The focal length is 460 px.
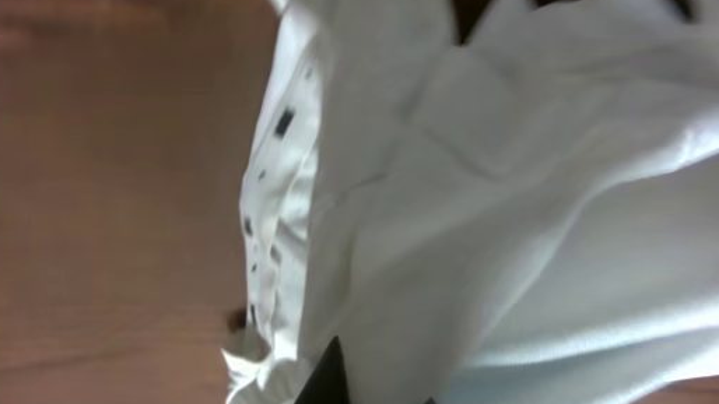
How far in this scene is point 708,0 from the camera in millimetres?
170

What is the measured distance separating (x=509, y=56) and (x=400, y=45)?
4.4 cm

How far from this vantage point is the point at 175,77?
0.198 meters

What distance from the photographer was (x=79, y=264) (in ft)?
0.828

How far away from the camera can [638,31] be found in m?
0.174

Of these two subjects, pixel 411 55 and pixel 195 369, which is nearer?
pixel 411 55

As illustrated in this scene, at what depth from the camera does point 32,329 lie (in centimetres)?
27.9

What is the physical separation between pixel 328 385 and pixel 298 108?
5.63 inches

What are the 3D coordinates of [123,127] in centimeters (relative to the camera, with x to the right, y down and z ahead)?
(-10.9, -3.4, 21.1)

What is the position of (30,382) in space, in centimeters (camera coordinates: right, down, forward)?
(-22.1, 12.1, 30.5)

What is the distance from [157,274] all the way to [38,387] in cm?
14.5

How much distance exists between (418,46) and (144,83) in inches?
4.73

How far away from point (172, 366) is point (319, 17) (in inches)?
9.19

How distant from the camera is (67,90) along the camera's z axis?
7.99 inches

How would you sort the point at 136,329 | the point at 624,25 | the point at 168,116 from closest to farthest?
the point at 624,25 → the point at 168,116 → the point at 136,329

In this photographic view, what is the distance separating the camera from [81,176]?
22.5 cm

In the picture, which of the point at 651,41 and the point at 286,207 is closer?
the point at 651,41

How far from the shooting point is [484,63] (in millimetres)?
180

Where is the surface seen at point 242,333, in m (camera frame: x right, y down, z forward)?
(-0.069, 0.078, 0.269)

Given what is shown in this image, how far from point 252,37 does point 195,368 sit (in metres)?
0.209

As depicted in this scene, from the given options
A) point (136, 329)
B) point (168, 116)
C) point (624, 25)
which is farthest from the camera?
point (136, 329)

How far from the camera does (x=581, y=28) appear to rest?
0.573ft

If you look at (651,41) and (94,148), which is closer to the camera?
(651,41)
